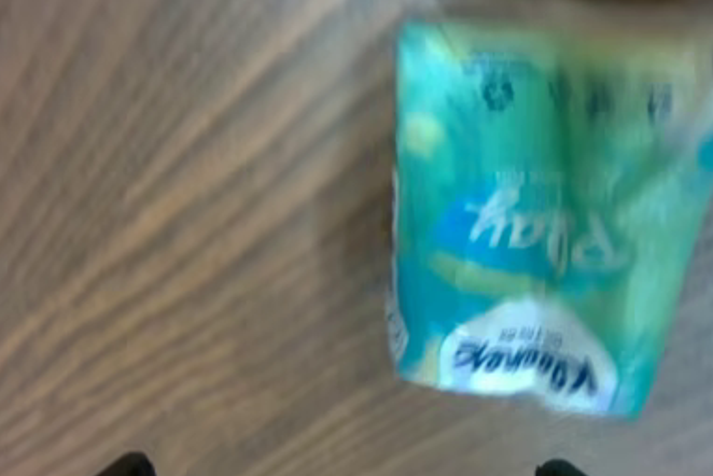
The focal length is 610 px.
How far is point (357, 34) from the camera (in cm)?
12.4
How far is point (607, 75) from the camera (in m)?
0.09
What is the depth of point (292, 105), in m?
0.14
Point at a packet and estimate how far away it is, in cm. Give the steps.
Location: (562, 122)
Edges: (393, 190), (702, 216)
Size in the image = sqrt((702 - 393)^2 + (216 - 190)^2) = 310 px
True size: about 5.3 cm
Depth = focal length * true size / size in the image = 610 * 5.3 / 310 = 10.4 cm
